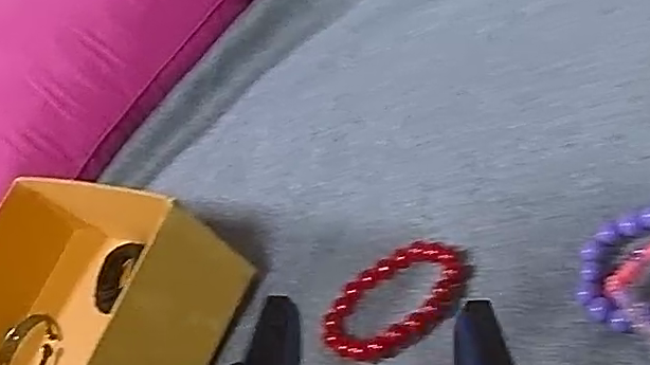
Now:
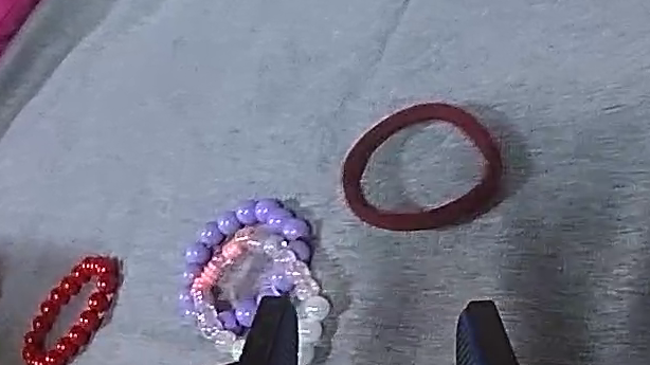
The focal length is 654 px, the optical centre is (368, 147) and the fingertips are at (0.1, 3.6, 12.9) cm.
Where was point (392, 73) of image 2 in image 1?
out of view
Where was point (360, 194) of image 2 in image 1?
out of view
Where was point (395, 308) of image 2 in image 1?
out of view
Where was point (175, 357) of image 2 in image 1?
[581, 355]
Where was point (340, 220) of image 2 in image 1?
out of view
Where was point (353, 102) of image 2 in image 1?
out of view
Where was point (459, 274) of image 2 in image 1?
out of view
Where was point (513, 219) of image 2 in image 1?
out of view
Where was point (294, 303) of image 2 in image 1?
out of view
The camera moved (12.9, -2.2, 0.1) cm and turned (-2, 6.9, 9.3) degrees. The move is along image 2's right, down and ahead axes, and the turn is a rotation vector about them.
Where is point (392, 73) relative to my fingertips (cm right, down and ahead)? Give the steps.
Match in image 1: out of view, so can't triangulate
Estimated depth ~ 25.9 cm
Right of the camera = (x - centre x) * depth / focal length = (392 - 368) * 25.9 / 654 = 1.0 cm
Down from the camera = (y - centre y) * depth / focal length = (73 - 147) * 25.9 / 654 = -2.9 cm
Offset = (right, down, depth) - fingertips = (1.0, -2.9, 25.9) - (0.1, 3.6, 12.9) = (0.9, -6.5, 13.0) cm
Between the fingers? no
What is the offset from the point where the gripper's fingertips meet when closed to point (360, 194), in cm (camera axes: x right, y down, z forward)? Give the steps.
Match in image 1: out of view, so can't triangulate
Estimated depth ~ 22.0 cm
Right of the camera = (x - centre x) * depth / focal length = (360 - 368) * 22.0 / 654 = -0.3 cm
Down from the camera = (y - centre y) * depth / focal length = (194 - 147) * 22.0 / 654 = 1.6 cm
Offset = (right, down, depth) - fingertips = (-0.3, 1.6, 22.0) - (0.1, 3.6, 12.9) = (-0.4, -2.0, 9.1) cm
Between the fingers? no
